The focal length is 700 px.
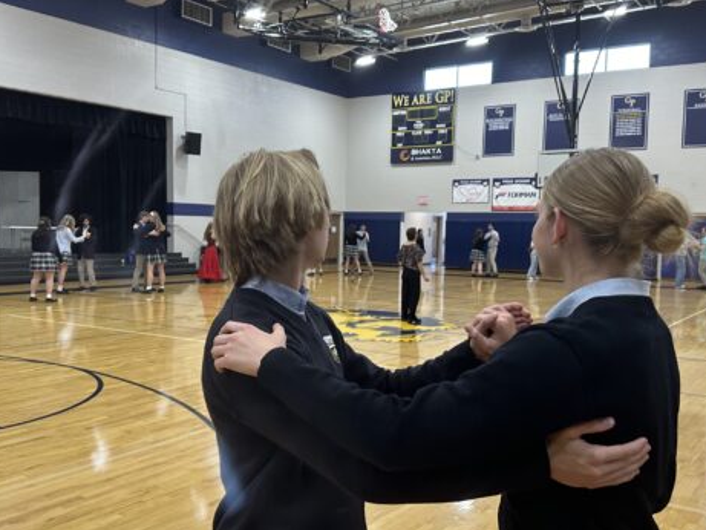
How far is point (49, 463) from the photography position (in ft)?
13.5

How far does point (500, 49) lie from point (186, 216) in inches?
441

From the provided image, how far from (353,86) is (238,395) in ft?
82.4

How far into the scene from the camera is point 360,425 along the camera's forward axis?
881 millimetres

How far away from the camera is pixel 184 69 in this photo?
19.2m

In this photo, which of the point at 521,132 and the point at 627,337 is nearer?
the point at 627,337

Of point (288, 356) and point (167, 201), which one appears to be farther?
point (167, 201)

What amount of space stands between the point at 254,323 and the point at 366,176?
79.8 feet

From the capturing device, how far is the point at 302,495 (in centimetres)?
121

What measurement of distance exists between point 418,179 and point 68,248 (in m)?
13.2

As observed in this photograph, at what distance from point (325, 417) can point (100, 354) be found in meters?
7.20

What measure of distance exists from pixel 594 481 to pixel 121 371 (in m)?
6.36

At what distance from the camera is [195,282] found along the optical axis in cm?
1718

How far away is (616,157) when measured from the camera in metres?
1.16

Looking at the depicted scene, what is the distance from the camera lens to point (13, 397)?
562 cm

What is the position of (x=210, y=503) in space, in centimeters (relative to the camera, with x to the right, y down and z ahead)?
(-73, 122, 359)

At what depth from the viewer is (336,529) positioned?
1271mm

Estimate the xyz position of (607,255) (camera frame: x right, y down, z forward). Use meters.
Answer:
(0.41, -0.02, 1.14)

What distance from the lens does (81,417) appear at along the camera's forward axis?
16.7ft

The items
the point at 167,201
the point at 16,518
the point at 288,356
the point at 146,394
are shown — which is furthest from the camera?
the point at 167,201

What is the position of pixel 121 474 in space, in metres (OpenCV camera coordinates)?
(-1.31, 1.18, 3.97)

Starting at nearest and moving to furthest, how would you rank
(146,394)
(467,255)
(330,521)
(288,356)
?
(288,356)
(330,521)
(146,394)
(467,255)

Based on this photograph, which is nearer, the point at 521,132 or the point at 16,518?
the point at 16,518
